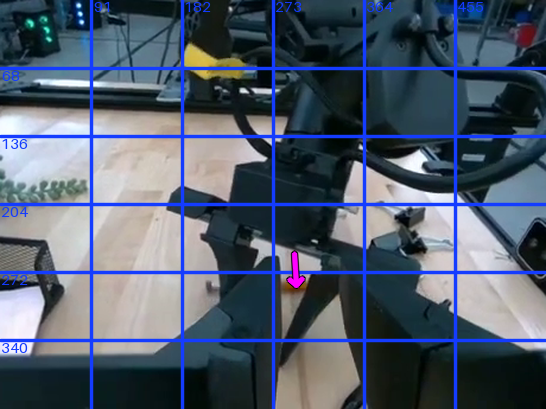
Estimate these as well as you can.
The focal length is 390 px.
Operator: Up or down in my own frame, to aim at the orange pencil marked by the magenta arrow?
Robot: down
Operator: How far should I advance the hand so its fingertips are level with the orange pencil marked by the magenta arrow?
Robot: 19.5 cm
